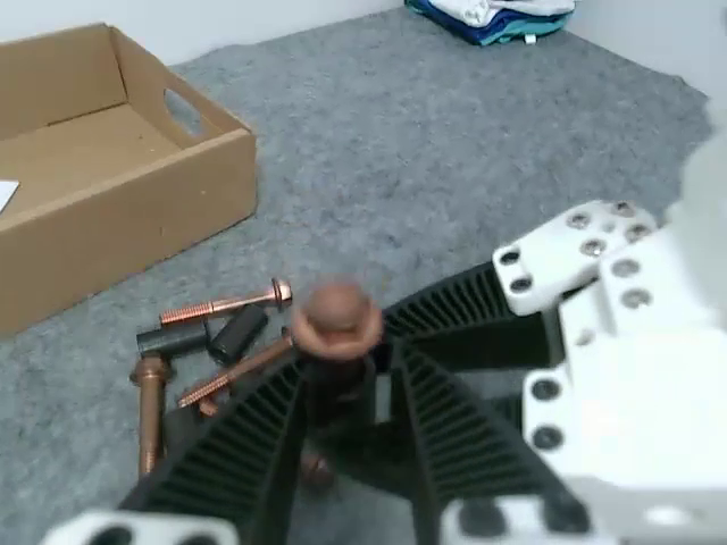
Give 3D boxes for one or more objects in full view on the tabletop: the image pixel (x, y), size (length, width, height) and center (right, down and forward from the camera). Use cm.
1. black plastic cylinder: [180, 338], [3.5, 1.4, 1.7], [-10.0, 3.8, 27.4] cm
2. black plastic cylinder: [243, 328], [3.4, 1.6, 1.6], [-6.8, 3.6, 28.1] cm

